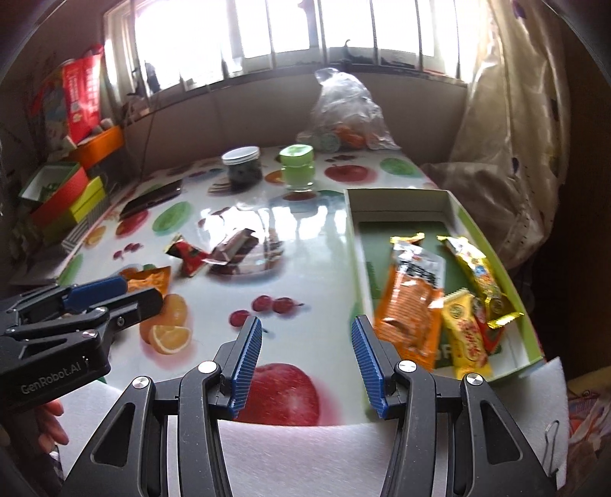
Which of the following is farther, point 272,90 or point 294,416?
point 272,90

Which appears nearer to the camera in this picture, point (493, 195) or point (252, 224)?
point (252, 224)

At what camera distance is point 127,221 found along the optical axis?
0.388 metres

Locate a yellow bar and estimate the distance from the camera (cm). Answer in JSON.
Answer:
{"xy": [463, 332], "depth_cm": 14.2}

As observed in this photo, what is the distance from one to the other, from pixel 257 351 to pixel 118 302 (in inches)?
3.32

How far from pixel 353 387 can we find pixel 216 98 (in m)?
0.722

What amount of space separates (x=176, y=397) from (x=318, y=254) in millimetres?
211

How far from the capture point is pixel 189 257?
10.14 inches

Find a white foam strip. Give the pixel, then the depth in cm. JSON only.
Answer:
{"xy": [305, 450], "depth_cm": 11.7}

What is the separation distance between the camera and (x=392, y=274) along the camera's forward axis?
0.185 m

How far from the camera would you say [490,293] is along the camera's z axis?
0.154 metres

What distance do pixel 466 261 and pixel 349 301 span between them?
12.5 cm

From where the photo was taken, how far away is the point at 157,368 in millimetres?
171

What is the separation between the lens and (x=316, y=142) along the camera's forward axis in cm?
50.1

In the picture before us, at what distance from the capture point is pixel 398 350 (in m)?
0.141

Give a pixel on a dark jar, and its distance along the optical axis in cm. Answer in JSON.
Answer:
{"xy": [242, 164], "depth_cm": 38.5}

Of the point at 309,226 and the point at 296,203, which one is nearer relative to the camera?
the point at 309,226

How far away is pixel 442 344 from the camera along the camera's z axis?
0.532 ft

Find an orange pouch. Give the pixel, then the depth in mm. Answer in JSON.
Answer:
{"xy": [411, 301], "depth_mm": 163}

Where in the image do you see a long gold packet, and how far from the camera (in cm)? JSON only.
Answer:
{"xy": [477, 267], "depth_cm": 17.8}

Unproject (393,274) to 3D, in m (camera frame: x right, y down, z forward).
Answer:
(0.074, 0.012, 0.186)

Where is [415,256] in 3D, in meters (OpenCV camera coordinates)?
(0.102, -0.004, 0.199)

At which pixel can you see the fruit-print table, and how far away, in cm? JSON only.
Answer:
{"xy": [313, 244], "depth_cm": 27.1}
